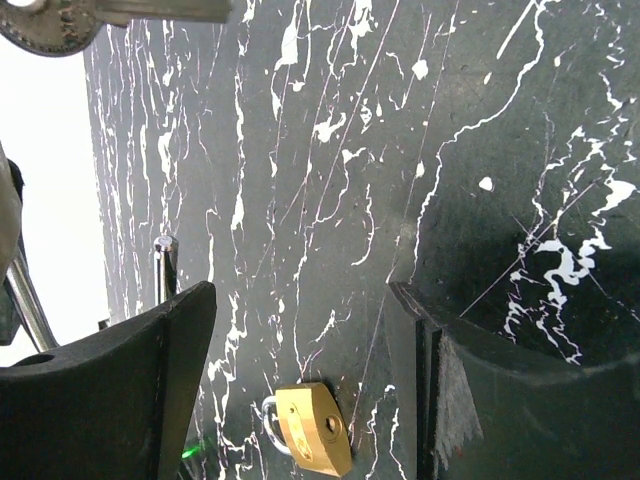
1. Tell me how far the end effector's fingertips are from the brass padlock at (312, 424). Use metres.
Around 0.096 metres, I'd say.
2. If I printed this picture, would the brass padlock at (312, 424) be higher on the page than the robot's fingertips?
No.
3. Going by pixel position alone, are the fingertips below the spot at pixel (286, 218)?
Yes.
